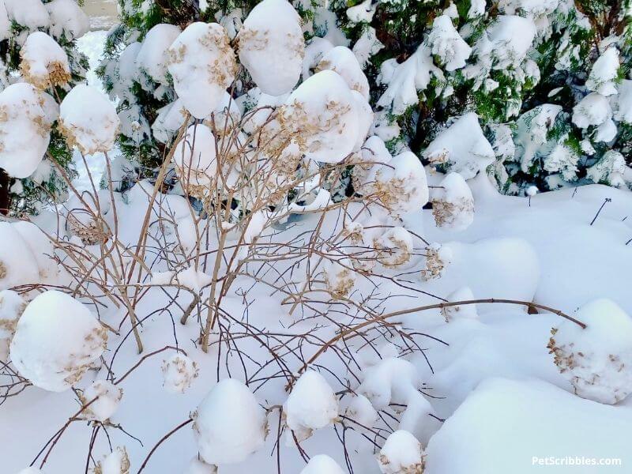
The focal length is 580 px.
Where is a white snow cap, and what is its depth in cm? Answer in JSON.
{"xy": [56, 341], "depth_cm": 108.4}
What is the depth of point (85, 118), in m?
1.243
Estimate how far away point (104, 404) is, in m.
1.224
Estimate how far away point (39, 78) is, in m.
1.350
